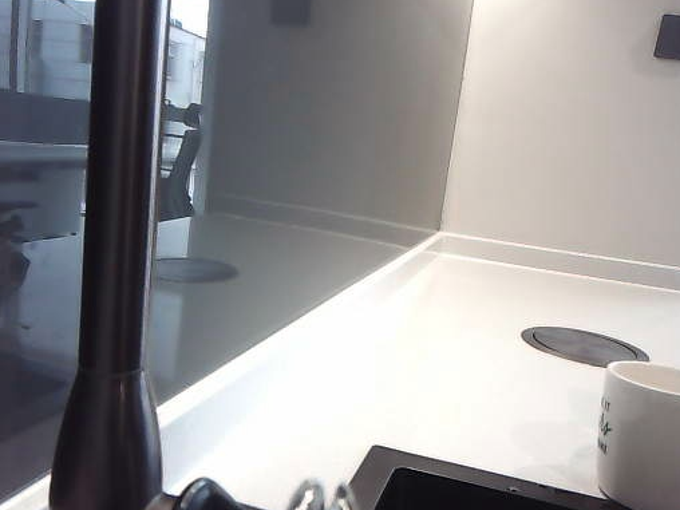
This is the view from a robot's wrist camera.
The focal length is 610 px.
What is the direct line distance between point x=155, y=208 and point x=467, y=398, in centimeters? 45.2 cm.
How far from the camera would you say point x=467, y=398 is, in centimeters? 60.4 cm.
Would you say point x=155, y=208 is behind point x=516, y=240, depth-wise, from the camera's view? No.
